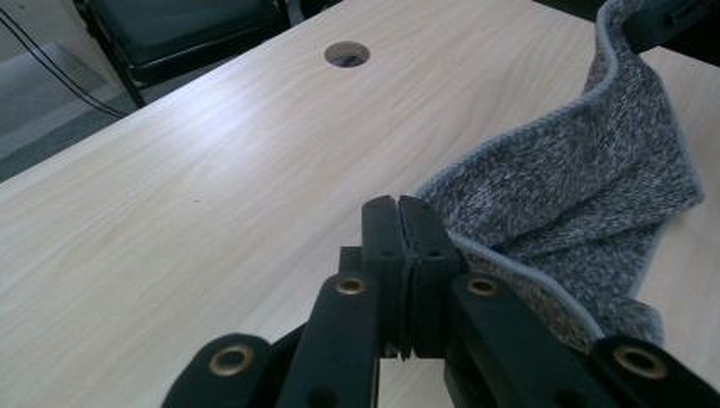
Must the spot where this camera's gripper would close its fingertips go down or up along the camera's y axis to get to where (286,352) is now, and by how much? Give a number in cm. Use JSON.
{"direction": "down", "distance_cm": 1.9}

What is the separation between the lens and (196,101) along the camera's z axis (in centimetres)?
35.1

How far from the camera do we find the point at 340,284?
7.4 centimetres

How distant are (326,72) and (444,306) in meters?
0.344

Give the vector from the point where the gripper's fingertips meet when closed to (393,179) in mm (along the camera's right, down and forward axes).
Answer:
(17, -28, 186)

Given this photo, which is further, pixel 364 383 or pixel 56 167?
pixel 56 167

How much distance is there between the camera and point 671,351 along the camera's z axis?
223 millimetres

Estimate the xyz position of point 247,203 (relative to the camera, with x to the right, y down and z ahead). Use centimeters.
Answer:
(-8.7, -0.1, 28.4)

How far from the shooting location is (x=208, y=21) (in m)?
0.835

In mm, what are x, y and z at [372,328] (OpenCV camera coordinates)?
(2, 21, 62)

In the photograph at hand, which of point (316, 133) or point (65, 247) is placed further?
point (316, 133)

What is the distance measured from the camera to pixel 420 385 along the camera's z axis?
0.687ft

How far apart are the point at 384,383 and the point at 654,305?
0.186 m

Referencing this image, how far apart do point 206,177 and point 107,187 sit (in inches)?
3.00

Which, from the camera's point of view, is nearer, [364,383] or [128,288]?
[364,383]

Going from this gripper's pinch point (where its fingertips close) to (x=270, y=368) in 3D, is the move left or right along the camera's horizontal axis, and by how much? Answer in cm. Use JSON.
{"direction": "left", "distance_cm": 2.4}

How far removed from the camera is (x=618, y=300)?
0.776 feet

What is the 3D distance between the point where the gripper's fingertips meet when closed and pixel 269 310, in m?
0.153

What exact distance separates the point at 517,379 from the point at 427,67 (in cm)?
38.0

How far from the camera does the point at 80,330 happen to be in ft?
0.744

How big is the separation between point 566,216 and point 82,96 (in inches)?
61.72

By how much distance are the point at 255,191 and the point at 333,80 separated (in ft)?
0.494

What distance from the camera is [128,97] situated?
1.288m

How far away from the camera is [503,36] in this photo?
0.423m

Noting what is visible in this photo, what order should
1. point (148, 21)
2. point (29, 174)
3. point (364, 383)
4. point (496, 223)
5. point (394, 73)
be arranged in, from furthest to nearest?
1. point (148, 21)
2. point (394, 73)
3. point (29, 174)
4. point (496, 223)
5. point (364, 383)

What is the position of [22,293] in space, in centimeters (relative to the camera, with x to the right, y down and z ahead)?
(-22.1, 5.8, 24.0)

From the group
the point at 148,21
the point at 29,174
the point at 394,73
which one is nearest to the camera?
the point at 29,174
